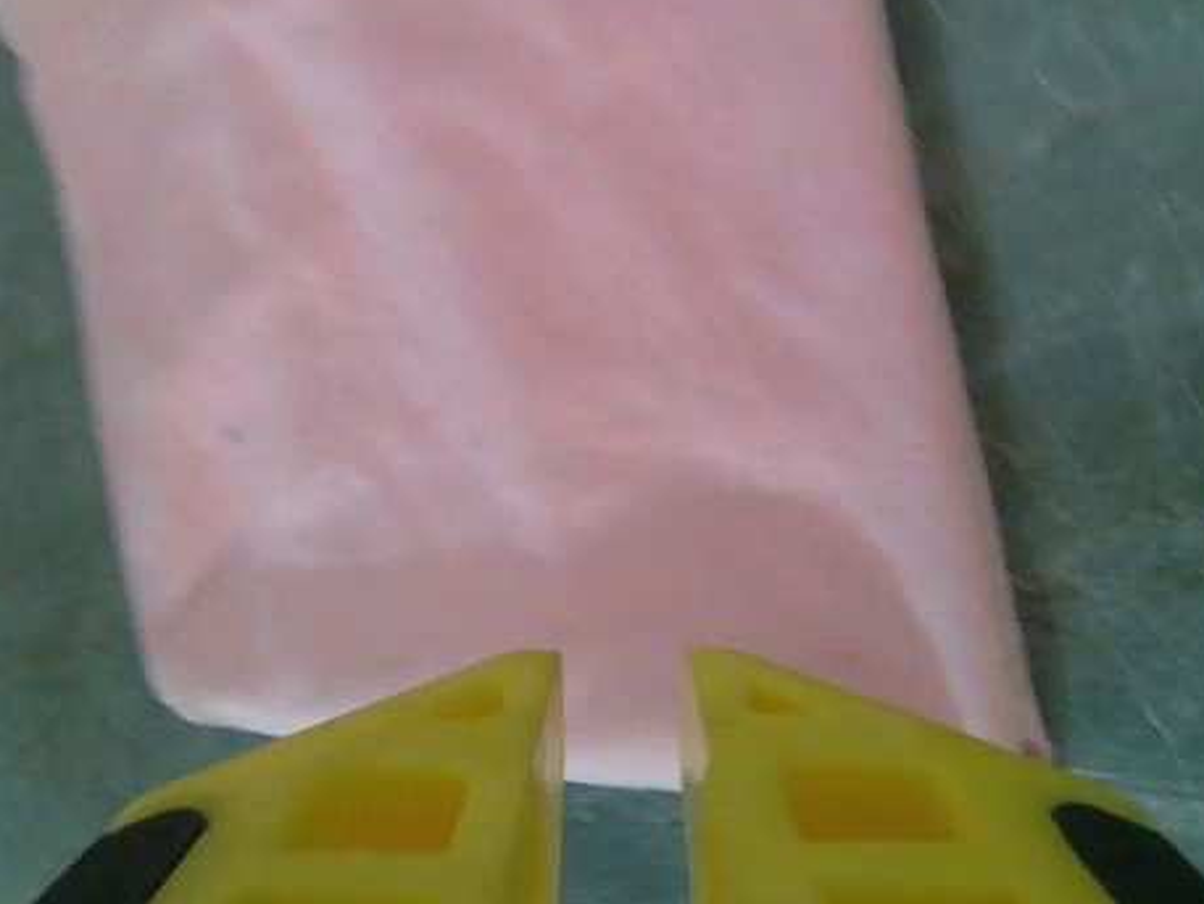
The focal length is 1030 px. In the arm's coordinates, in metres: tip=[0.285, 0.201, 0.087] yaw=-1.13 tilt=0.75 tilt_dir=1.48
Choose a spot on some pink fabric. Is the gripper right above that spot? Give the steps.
Pink fabric: at (441, 19)
Going straight down, the gripper lands at: (902, 529)
Error right in the image: about -0.089 m
Error up in the image: about 0.078 m
Image right, in the arm's axes = (cos(yaw), sin(yaw)) = (cos(-1.13), sin(-1.13)) = (0.427, -0.904)
Image up, in the arm's axes = (-sin(yaw), cos(yaw)) = (0.904, 0.427)
Move = error right * image right + error up * image up = -0.089 * (0.427, -0.904) + 0.078 * (0.904, 0.427) = (0.033, 0.114) m
New position = tip + move = (0.285, 0.201) + (0.033, 0.114) = (0.318, 0.315) m
Length of the move = sqrt(0.033^2 + 0.114^2) = 0.119 m
Lined up (within 0.02 m)? 0.119 >= 0.02, so no
